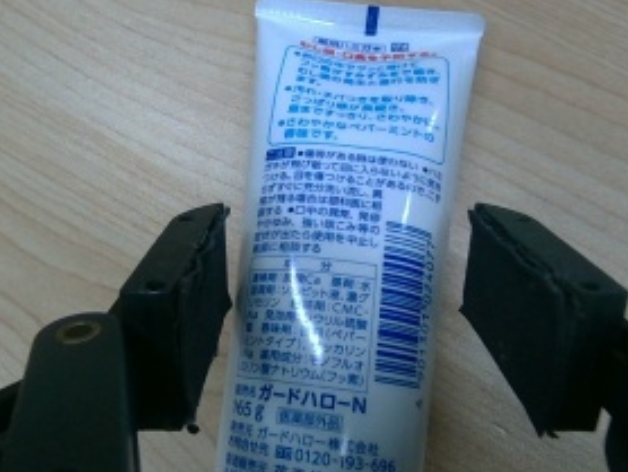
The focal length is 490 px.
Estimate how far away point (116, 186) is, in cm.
13.6
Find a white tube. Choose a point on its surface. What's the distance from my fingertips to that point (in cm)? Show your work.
Where the fingertips would meet: at (345, 236), depth ≈ 11.2 cm
White tube: at (349, 197), depth ≈ 10.4 cm
Ahead = object depth - fingertip depth = 10.4 - 11.2 = -0.8 cm
Right of the fingertips ≈ 0.0 cm
Down from the fingertips ≈ -0.9 cm
Distance = sqrt(ahead^2 + right^2 + down^2) = sqrt((-0.8)^2 + 0.0^2 + (-0.9)^2) = 1.2 cm
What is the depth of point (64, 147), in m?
0.14
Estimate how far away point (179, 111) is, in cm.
13.9
